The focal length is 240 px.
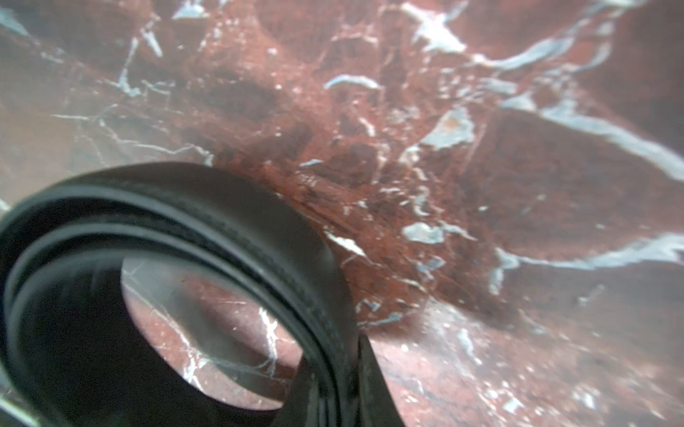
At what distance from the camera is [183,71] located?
8.9cm

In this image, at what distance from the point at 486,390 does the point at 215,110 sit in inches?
5.73

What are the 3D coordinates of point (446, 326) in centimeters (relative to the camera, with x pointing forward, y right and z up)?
(9.1, 4.2, -4.1)

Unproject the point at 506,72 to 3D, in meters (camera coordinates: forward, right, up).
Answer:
(0.064, 0.046, 0.034)

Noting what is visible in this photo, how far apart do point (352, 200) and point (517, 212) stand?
0.052 m

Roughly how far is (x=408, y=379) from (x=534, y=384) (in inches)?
1.79

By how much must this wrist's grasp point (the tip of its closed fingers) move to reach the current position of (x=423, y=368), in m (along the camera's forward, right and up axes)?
(0.004, 0.035, -0.010)

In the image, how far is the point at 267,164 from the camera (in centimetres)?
9.1

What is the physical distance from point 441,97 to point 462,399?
0.109 metres

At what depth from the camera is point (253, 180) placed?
0.094 meters

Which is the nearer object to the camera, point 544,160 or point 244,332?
point 544,160

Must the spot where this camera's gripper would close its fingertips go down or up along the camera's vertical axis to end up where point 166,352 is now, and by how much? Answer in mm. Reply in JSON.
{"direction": "down", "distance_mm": 30}

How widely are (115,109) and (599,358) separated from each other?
20.2 centimetres

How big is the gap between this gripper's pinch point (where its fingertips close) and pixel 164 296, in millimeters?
100

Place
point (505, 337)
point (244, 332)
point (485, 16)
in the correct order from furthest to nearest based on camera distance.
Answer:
point (244, 332) > point (505, 337) > point (485, 16)

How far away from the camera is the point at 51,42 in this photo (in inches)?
3.97

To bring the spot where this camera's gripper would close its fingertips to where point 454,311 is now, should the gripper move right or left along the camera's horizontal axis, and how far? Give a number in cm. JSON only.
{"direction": "right", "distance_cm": 4.3}

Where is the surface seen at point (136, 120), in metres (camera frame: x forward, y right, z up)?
(0.101, -0.084, 0.035)

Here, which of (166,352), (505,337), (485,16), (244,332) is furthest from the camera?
(166,352)

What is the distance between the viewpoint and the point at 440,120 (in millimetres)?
72

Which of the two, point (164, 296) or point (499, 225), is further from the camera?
point (164, 296)

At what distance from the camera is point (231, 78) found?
0.278ft

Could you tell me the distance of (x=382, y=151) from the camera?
0.079m

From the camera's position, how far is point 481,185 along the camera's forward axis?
7.4 cm

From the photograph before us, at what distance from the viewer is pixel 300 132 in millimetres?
84

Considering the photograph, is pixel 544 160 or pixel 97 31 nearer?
pixel 544 160
